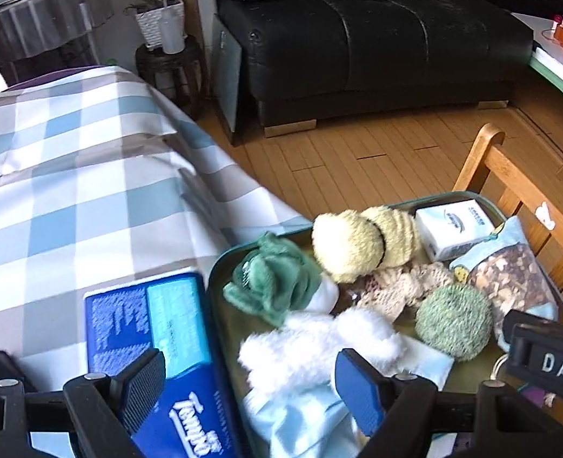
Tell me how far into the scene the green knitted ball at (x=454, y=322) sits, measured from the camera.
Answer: About 26.7 centimeters.
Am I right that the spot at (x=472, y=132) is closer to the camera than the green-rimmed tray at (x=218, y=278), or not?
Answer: No.
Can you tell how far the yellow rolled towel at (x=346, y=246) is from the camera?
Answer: About 29.4 centimeters.
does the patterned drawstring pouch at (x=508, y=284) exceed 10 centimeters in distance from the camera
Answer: Yes.
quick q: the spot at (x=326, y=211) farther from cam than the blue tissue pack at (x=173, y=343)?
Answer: Yes.
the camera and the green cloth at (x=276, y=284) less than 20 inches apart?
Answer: Yes.
